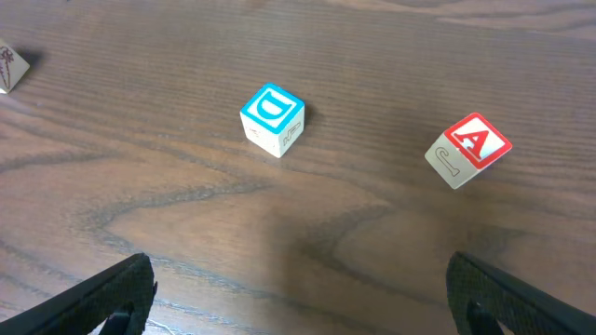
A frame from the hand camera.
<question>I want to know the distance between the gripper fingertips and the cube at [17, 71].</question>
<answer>I estimate 10.7 inches.</answer>
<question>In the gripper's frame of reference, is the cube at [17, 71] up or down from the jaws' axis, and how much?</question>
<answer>Go 1.7 inches up.</answer>
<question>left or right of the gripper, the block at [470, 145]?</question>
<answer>That's right.</answer>
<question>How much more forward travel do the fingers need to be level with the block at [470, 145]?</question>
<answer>About 3.6 inches.</answer>
